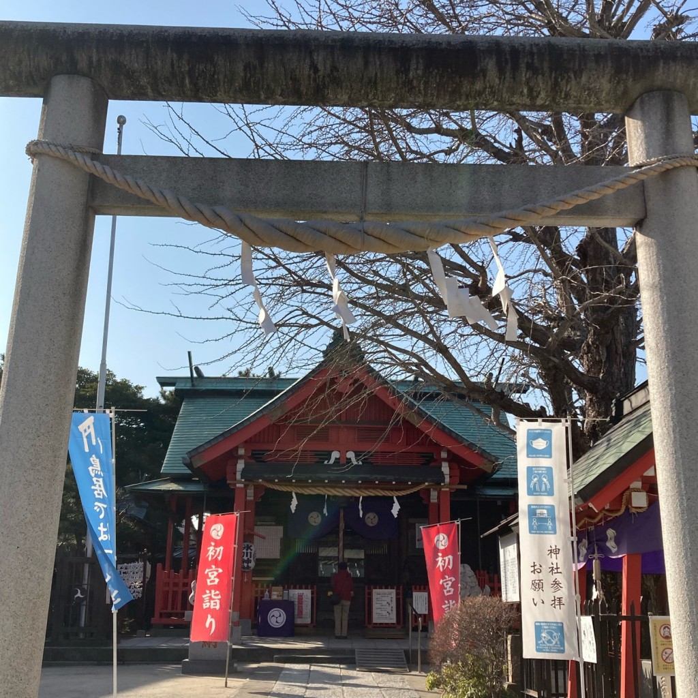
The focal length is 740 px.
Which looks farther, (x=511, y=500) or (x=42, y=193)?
(x=511, y=500)

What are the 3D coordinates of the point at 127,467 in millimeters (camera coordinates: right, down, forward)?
(-8133, 4374, 27250)

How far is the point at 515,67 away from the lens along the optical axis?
4.06 metres

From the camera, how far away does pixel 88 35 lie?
13.2 feet

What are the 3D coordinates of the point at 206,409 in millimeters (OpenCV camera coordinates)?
(-4653, 1975, 24266)

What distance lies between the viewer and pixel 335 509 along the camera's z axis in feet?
62.4

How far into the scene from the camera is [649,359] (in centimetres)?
385

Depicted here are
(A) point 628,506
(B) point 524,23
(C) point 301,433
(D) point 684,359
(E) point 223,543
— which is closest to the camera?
(D) point 684,359

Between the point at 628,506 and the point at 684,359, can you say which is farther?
the point at 628,506

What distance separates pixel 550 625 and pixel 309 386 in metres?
10.3

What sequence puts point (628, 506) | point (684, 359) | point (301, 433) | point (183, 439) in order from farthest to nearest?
point (183, 439)
point (301, 433)
point (628, 506)
point (684, 359)

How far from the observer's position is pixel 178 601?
17578 mm

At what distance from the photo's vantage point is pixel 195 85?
4.11 m

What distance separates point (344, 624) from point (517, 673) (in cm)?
786

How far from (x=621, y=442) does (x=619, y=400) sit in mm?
2061

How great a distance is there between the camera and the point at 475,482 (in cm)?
1889

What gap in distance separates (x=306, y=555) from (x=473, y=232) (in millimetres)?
16637

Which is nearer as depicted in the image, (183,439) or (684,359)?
(684,359)

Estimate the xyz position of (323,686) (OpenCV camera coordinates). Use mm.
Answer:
(-402, 5305, 11664)

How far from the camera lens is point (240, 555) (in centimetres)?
1669

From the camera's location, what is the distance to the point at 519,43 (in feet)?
13.4

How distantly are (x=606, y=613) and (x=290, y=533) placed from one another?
40.0ft

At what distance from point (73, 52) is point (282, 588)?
1499cm
